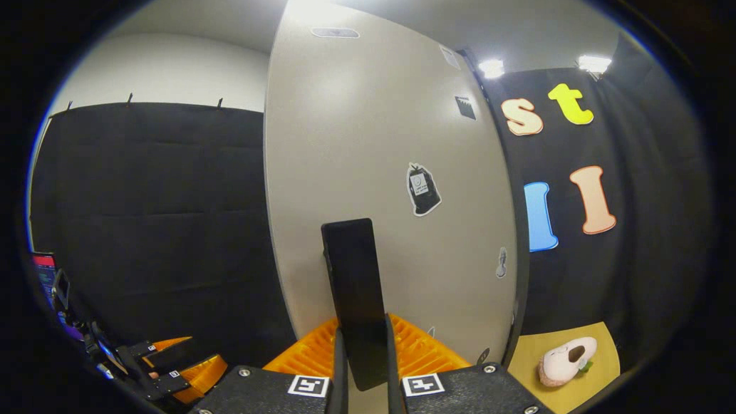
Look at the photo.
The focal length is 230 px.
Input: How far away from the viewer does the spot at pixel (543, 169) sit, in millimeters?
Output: 677 mm
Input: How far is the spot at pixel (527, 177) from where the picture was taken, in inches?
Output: 28.1 in
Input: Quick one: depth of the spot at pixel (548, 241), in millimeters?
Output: 631 mm
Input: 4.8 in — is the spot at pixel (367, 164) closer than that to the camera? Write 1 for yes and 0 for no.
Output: 0
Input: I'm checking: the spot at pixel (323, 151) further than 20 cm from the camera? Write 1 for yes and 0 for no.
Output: 0
